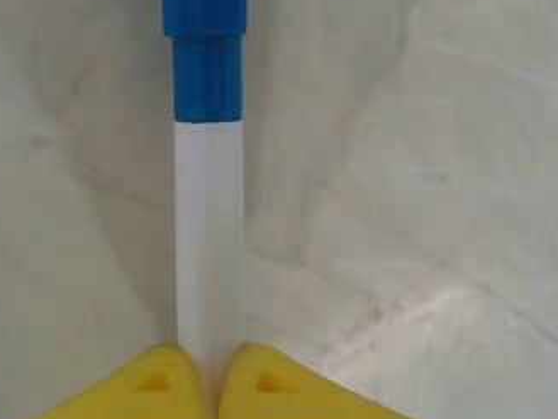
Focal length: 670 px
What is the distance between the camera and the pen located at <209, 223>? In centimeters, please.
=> 8.7 centimeters.
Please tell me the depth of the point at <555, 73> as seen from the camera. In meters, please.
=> 0.108 meters.
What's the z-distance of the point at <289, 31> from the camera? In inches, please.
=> 3.7 inches.
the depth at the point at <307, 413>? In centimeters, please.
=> 7.5 centimeters.
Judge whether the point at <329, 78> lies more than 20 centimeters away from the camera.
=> No.
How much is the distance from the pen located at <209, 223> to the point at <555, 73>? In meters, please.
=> 0.061 meters.
